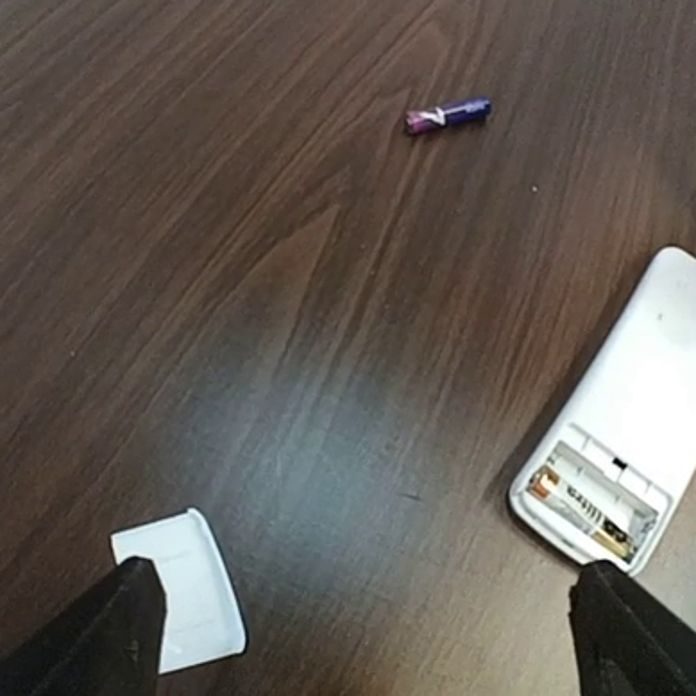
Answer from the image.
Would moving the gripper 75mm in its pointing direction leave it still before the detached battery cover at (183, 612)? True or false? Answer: False
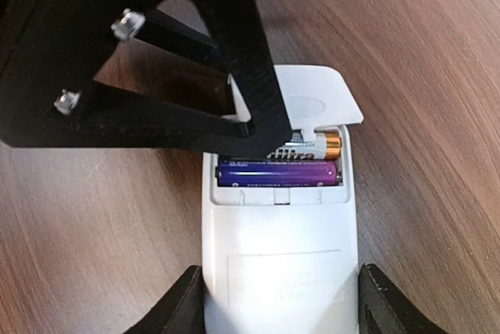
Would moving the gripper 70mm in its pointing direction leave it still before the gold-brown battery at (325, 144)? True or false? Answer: False
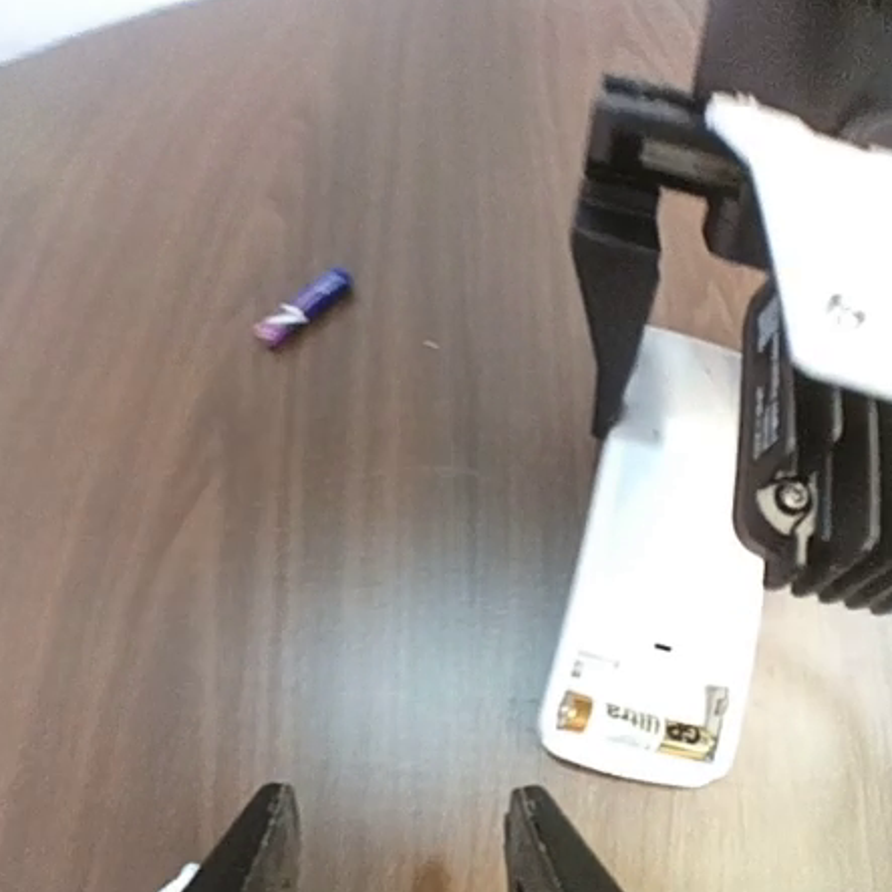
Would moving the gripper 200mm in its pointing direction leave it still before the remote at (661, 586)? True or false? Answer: False
